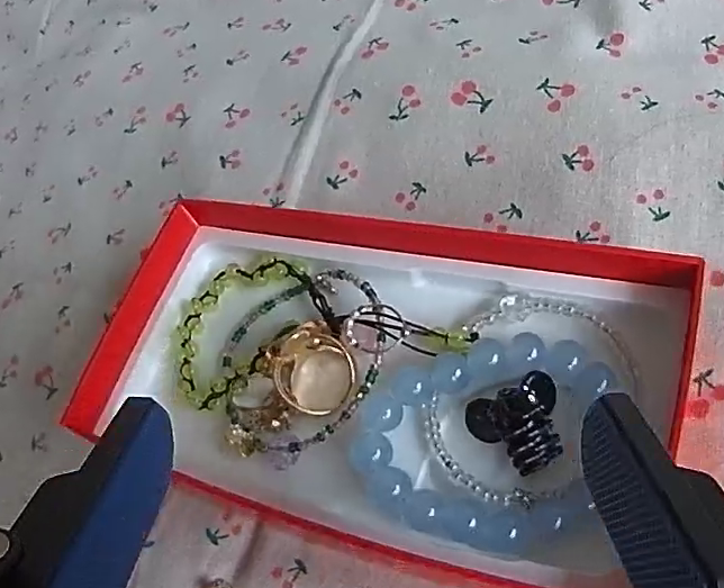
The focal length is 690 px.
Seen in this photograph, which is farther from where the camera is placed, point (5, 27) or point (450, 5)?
point (5, 27)

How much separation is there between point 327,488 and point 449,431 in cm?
3.7

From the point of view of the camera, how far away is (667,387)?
0.164m

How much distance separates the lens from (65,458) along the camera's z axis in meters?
0.261

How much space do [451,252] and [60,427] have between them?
180mm

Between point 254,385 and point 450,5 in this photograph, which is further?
point 450,5

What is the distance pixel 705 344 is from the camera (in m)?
0.203

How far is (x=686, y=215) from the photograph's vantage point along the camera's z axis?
0.221m

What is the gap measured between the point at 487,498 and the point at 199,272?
0.128 metres

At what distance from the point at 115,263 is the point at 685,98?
0.253 m

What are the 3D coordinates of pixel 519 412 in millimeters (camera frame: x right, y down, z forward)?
(39, 30, 170)

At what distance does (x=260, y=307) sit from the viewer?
22.9 centimetres

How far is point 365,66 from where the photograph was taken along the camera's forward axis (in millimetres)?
303

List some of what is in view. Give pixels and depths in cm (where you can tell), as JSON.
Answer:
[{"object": "gold ring", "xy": [311, 374]}, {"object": "pale blue bead bracelet", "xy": [431, 490]}, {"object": "green bead bracelet", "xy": [207, 324]}, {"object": "red jewelry box", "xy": [684, 335], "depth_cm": 16.7}]

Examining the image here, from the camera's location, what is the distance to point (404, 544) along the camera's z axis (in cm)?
16.9

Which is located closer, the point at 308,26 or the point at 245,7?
the point at 308,26

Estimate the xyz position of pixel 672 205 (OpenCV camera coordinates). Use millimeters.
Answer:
(109, -29, 224)

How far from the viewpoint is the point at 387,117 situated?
0.940 feet
